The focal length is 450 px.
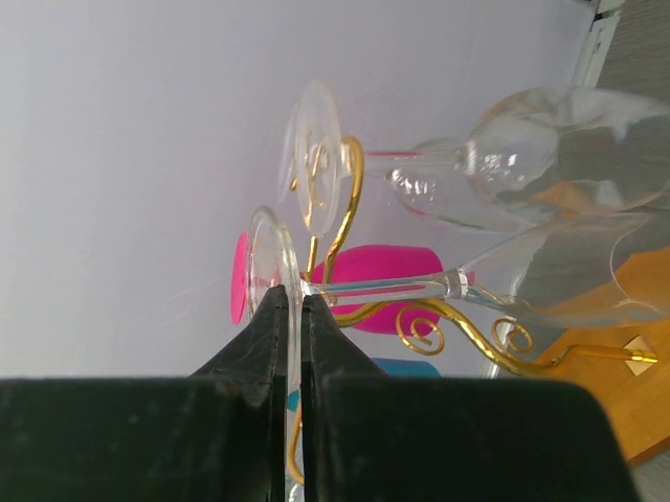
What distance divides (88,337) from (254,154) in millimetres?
282

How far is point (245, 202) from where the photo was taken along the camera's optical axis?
1.680ft

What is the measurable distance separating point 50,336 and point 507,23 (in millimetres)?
642

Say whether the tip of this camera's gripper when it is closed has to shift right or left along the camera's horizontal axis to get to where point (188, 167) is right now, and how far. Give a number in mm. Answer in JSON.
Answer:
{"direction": "left", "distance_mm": 147}

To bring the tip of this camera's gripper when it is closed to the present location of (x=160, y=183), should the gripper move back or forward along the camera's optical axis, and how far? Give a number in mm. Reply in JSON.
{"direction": "forward", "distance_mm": 332}

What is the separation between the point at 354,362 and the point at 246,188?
1.455 ft

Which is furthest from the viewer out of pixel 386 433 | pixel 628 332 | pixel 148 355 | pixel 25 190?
pixel 148 355

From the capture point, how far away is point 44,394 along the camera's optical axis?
32 millimetres

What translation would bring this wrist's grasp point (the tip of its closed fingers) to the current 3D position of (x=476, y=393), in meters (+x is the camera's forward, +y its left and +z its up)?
(-0.114, -0.024, 0.007)

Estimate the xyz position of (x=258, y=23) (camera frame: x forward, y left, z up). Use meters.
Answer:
(0.471, 0.082, 0.240)

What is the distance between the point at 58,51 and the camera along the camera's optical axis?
42.3 cm

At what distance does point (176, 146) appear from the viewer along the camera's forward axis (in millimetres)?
477

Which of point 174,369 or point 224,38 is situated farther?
point 174,369

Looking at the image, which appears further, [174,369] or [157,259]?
[174,369]

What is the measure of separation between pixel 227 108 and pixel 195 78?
0.144 ft

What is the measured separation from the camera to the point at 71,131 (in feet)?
1.453

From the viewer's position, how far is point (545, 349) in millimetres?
491

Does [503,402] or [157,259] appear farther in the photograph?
[157,259]

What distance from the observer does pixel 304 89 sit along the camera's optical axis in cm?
50.1

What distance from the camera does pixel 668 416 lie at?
35.9cm

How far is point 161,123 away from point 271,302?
0.405 meters

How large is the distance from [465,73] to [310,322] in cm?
52.0

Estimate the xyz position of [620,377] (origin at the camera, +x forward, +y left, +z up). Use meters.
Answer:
(0.398, -0.242, -0.107)

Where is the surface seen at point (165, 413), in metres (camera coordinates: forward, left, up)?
(0.032, 0.012, -0.012)

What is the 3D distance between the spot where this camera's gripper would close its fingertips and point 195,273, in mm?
395

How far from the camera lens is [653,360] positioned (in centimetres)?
37.5

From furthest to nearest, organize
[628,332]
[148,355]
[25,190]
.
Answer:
[148,355] → [25,190] → [628,332]
